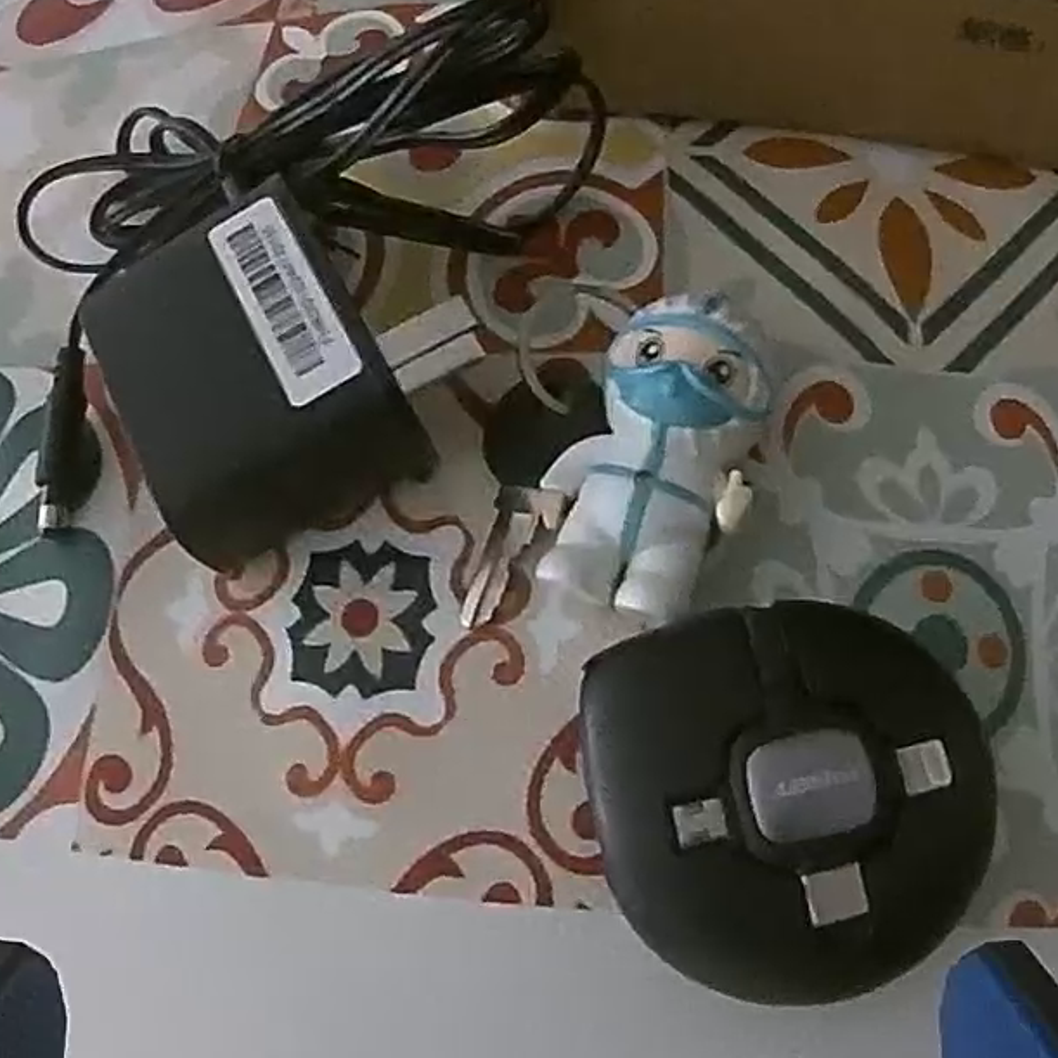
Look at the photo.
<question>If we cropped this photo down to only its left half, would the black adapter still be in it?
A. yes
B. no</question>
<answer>A</answer>
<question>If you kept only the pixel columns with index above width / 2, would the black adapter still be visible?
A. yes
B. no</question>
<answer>B</answer>
